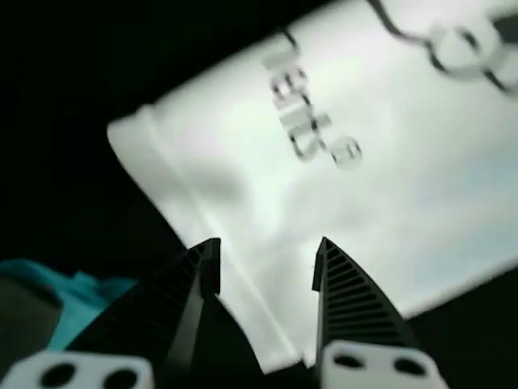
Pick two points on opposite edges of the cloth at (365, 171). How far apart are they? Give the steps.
True size: about 17.2 cm
Opposite edges: (288, 27), (437, 305)
Apparent size = sqrt((437 - 288)^2 + (305 - 27)^2) = 315 px
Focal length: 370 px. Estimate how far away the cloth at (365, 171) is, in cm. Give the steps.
Depth = focal length * true size / apparent size = 370 * 17.2 / 315 = 20.2 cm
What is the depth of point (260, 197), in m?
0.202
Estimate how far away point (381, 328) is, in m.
0.087
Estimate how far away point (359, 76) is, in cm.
18.1
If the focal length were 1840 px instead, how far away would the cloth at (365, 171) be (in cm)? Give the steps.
Depth = focal length * true size / apparent size = 1840 * 17.2 / 315 = 100.5 cm
